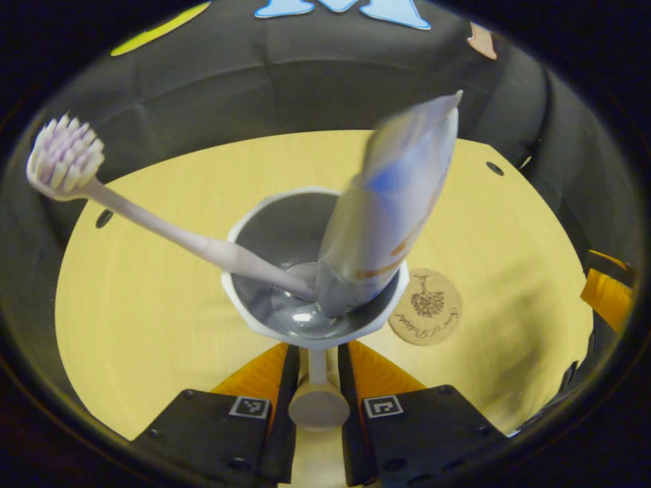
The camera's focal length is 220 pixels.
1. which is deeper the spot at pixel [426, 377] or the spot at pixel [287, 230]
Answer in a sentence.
The spot at pixel [426, 377] is further away.
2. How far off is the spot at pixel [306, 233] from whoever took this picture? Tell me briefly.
Roughly 117 mm from the viewpoint.
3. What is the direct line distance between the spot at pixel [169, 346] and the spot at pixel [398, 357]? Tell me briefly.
Estimated: 253 mm.
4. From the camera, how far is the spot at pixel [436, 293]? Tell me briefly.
Looks like 218 mm.
